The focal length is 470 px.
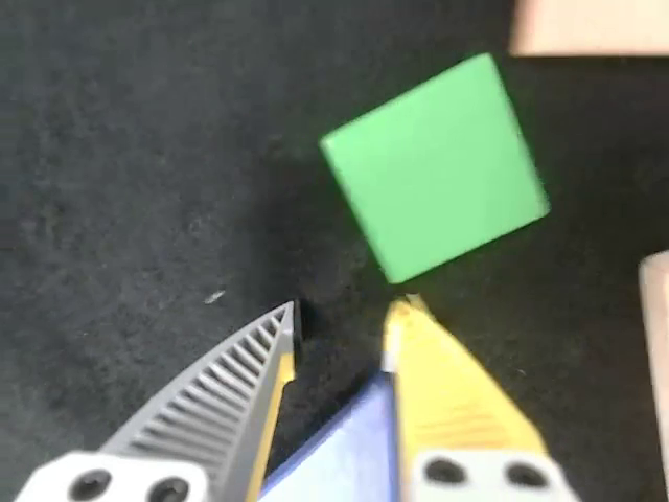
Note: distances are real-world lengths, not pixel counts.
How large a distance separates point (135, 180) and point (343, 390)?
0.070 meters

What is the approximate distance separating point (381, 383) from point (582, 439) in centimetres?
5.4

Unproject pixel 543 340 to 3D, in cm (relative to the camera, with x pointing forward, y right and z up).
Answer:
(11.2, 5.2, -2.2)

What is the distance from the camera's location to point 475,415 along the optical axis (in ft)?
0.288

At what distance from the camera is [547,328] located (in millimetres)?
111

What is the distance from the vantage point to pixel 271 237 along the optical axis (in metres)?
0.105

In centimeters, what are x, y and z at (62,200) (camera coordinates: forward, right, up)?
(10.3, -5.7, 1.0)

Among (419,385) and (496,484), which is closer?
(496,484)

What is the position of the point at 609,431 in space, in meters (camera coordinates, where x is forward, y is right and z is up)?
(0.119, 0.072, -0.047)

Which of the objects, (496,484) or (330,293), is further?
(330,293)

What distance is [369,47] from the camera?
9.1cm

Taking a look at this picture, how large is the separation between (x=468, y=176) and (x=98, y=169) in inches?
3.04

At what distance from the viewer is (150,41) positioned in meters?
0.091

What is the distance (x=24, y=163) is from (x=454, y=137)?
0.294ft

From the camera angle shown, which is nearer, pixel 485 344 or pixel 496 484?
pixel 496 484

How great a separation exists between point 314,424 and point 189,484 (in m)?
0.059

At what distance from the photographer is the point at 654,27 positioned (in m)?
0.086

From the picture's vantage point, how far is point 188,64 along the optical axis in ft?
0.304

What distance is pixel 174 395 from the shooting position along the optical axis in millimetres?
92

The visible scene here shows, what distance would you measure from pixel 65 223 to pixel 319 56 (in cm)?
6.6

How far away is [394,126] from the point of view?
9.5cm
